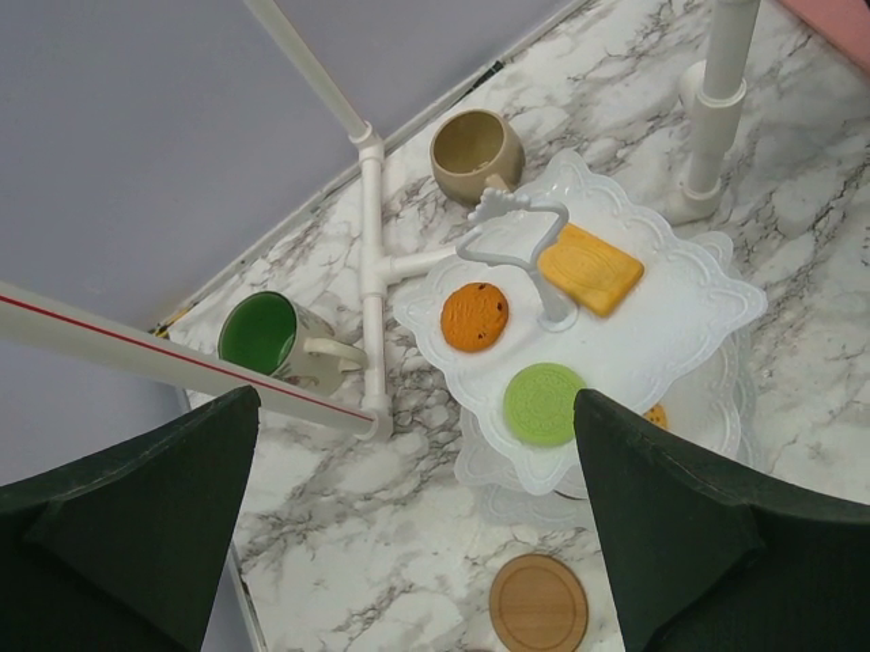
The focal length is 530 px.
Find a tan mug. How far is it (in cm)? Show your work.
Location: (476, 152)
Edges: (434, 173), (518, 138)
Apparent size = sqrt((518 - 434)**2 + (173 - 138)**2) = 91 px
Physical size ~ 9.6 cm
Depth = focal length * physical size / apparent size = 530 * 9.6 / 91 = 55.9 cm
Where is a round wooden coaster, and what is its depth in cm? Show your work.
Location: (538, 610)
Edges: (490, 603), (586, 603)
Apparent size = 586 - 490 = 96 px
Physical size ~ 8.8 cm
Depth = focal length * physical size / apparent size = 530 * 8.8 / 96 = 48.6 cm
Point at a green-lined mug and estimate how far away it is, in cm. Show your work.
Location: (273, 338)
Edges: (227, 318), (363, 366)
Apparent size = sqrt((363 - 227)**2 + (366 - 318)**2) = 144 px
Physical size ~ 15.8 cm
Depth = focal length * physical size / apparent size = 530 * 15.8 / 144 = 58.2 cm
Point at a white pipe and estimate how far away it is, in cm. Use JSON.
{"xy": [34, 319], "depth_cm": 24.1}
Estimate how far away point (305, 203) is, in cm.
75.0
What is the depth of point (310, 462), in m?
0.620
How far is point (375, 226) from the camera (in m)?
0.662
